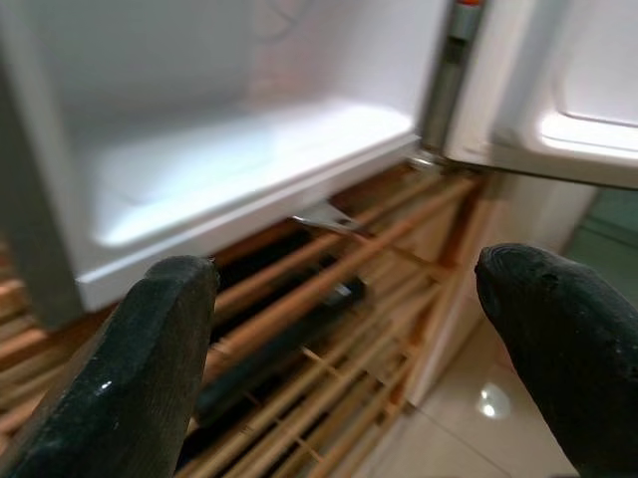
1. checking depth order, pixel 508,84 or pixel 18,130 nearer the camera?
Pixel 18,130.
2. From where this photo was taken, how far away is pixel 374,208?
38.7 cm.
3. How far does the camera sit from pixel 251,207?
29.6 cm.
4. Is it more than 20 cm from the camera to pixel 518,299? Answer yes or no.
No.
5. How much further from the camera does pixel 8,130 appear to be than pixel 566,396?
8.4 cm.
